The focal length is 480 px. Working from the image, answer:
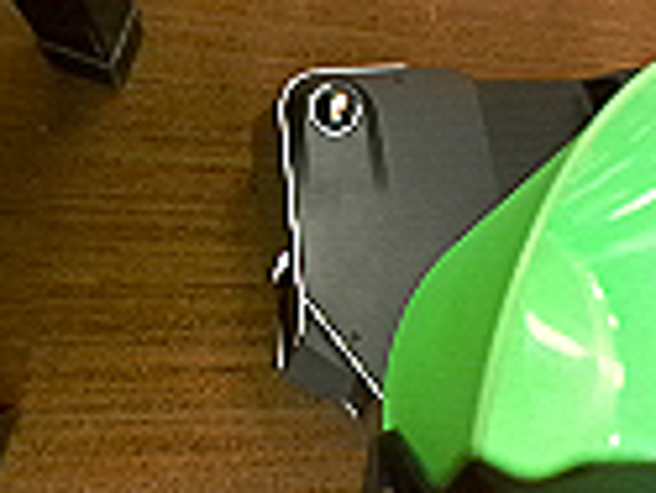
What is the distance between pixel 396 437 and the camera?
0.16 metres

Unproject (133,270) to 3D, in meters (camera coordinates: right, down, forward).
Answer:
(-0.290, 0.035, 0.706)

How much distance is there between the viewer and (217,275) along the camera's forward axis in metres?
0.73

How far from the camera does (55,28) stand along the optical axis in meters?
0.63

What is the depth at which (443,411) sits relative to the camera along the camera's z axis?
0.16 m

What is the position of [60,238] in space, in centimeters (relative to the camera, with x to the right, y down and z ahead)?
(-39.1, -1.2, 68.9)

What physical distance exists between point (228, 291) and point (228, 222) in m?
0.11

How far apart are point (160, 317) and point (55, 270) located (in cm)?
16.4

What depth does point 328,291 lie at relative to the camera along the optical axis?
45.3 cm

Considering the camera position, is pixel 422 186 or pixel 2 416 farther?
pixel 2 416

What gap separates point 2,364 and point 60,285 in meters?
0.13

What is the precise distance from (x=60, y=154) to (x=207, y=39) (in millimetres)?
291

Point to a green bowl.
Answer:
(621, 285)

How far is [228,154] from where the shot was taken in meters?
0.75

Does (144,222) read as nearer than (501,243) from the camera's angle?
No

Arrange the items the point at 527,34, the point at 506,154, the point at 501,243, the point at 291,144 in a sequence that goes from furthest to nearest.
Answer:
the point at 527,34 > the point at 506,154 > the point at 291,144 > the point at 501,243

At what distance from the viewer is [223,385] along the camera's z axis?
71.7 cm

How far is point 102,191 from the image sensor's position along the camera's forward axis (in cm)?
70.8
